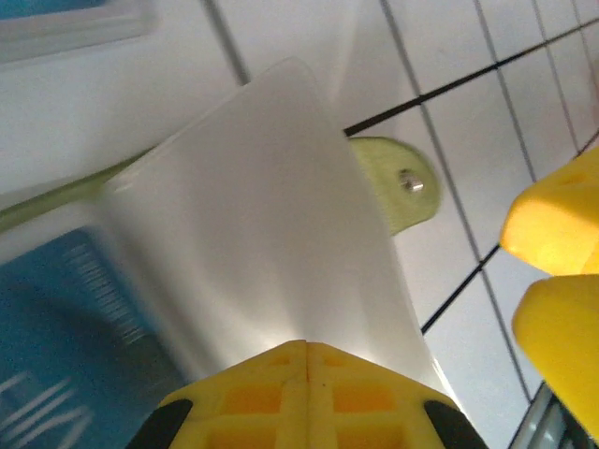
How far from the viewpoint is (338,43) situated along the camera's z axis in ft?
0.536

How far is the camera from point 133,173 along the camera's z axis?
10.6 cm

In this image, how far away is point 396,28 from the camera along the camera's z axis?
18.9cm

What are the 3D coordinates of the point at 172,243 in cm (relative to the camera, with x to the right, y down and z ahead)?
(-3.5, 0.5, 10.3)

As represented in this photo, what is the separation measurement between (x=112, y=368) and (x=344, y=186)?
3.94 inches

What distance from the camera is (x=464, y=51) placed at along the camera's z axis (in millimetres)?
227

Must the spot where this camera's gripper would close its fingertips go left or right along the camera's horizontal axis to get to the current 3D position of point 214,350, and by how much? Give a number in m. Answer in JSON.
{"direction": "left", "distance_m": 0.025}

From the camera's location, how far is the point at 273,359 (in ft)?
0.265

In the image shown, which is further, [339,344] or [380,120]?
[380,120]

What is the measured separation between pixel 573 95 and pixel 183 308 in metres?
0.385

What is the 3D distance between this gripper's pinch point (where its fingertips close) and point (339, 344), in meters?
0.047

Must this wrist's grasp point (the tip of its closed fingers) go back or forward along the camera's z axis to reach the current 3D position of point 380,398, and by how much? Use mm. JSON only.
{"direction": "back", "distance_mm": 24}

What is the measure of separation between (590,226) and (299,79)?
0.110 metres

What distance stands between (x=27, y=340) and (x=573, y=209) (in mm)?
123

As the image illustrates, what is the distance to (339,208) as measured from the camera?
0.474 feet

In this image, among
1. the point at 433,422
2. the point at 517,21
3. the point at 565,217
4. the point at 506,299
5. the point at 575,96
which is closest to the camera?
the point at 433,422

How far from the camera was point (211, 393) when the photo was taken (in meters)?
0.067

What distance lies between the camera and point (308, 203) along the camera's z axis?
135mm

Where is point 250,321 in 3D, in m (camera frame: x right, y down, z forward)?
(-0.015, 0.030, 0.115)

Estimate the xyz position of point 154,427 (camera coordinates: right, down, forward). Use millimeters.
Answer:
(-22, 31, 57)

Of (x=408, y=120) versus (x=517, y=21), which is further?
(x=517, y=21)

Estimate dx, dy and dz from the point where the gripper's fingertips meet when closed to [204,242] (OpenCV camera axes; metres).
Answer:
(-0.029, -0.029, 0.016)

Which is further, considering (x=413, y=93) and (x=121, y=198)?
(x=413, y=93)

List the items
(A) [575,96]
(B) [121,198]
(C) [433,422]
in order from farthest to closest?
(A) [575,96] → (B) [121,198] → (C) [433,422]

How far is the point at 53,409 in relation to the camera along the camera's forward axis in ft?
0.273

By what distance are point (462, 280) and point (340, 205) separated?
9.9 cm

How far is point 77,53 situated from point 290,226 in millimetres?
81
